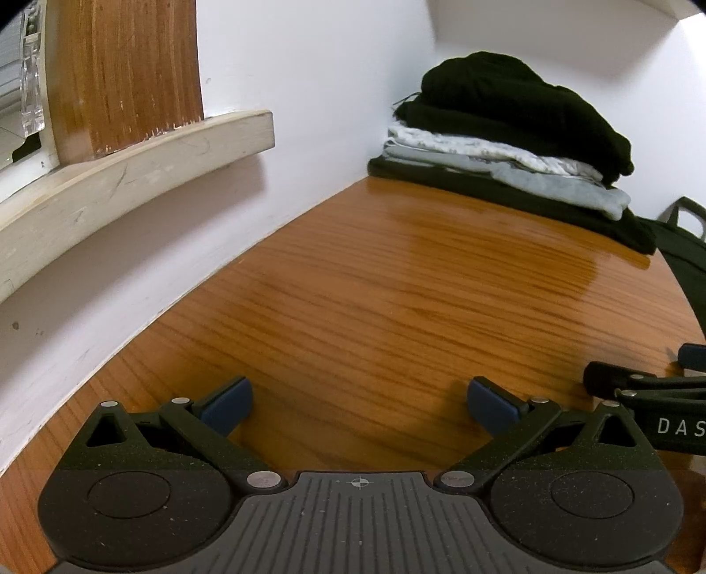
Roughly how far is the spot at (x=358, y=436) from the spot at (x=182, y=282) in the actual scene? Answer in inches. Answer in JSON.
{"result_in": 7.0}
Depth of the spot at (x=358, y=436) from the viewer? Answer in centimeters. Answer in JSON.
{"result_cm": 13.7}
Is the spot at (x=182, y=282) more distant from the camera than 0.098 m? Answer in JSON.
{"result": true}
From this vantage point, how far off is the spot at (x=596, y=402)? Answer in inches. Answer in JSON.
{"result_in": 5.4}
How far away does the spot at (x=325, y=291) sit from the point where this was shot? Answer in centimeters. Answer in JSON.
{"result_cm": 22.1}
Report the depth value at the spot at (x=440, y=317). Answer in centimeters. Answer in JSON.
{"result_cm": 19.9}
